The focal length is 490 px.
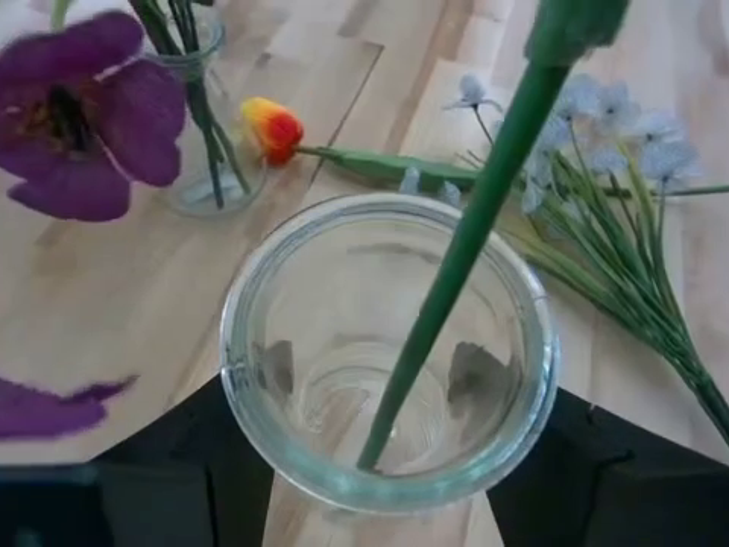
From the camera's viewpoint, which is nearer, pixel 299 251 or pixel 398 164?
pixel 299 251

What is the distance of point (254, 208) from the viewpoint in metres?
0.31

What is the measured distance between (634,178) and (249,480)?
1.020 feet

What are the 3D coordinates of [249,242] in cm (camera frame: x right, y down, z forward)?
(-7.1, -1.9, 30.0)

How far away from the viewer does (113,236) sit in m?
0.28

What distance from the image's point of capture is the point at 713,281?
0.971ft

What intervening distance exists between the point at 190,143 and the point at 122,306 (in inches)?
3.85

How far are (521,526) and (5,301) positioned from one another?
0.905 ft

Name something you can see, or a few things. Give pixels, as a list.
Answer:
- clear glass vase (386,350)

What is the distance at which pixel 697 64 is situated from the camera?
1.372ft

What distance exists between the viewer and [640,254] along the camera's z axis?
0.28 metres

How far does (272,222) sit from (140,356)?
115mm

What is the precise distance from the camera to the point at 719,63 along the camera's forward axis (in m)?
0.42

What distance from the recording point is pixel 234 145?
0.28m

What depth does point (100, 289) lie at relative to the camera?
0.26 meters

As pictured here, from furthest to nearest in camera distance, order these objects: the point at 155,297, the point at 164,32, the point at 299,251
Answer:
the point at 155,297, the point at 164,32, the point at 299,251

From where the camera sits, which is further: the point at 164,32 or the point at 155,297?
the point at 155,297

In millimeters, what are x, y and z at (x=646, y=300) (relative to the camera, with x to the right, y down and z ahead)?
(143, 14, 261)
